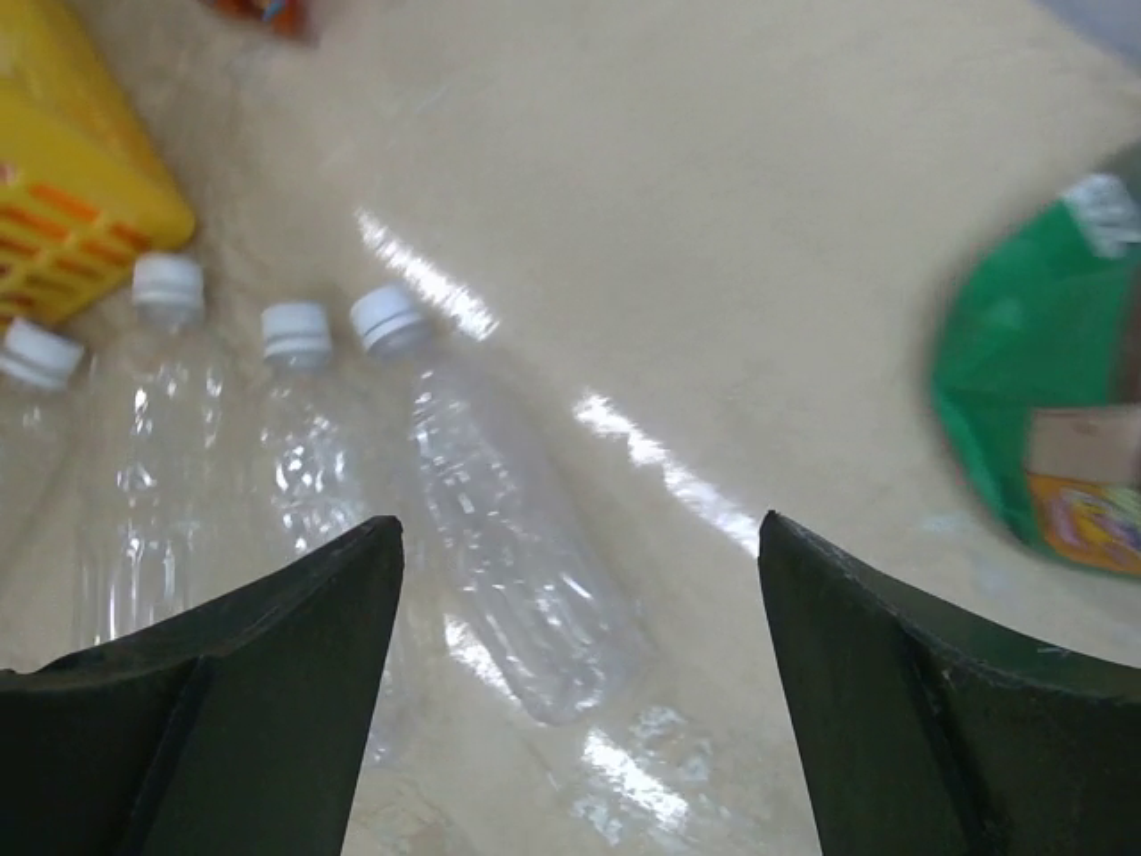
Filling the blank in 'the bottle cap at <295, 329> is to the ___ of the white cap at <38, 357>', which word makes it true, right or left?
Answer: right
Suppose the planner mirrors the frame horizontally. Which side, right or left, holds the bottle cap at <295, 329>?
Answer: right
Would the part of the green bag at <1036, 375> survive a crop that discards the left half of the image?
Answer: yes
